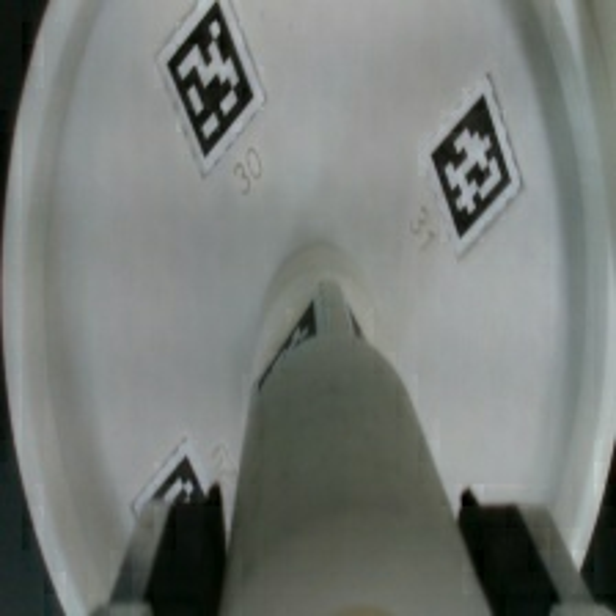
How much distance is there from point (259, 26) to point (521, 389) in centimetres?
11.8

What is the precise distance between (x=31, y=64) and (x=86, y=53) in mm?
16

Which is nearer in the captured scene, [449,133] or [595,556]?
[449,133]

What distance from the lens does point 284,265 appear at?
0.501ft

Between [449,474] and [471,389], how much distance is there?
0.020 metres

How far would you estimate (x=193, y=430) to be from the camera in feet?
0.526

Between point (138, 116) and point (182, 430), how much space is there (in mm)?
64

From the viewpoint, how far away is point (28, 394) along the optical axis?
0.480 feet

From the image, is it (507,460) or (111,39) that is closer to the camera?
(111,39)

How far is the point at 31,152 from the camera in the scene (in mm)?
137

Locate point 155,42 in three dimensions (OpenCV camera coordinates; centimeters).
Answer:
(-5.1, -4.8, 14.2)

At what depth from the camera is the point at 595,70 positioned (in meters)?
0.137

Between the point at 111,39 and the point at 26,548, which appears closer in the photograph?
the point at 111,39

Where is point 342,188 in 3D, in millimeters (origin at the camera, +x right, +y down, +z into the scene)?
(10, -22, 150)

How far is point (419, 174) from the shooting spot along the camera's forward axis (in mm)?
150

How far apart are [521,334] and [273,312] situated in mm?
89

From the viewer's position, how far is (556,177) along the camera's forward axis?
0.491ft

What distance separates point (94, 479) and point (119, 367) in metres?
0.027

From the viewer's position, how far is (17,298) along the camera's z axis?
141 mm

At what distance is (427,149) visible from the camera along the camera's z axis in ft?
0.488

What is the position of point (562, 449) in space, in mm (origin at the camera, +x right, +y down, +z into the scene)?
(92, 30, 161)
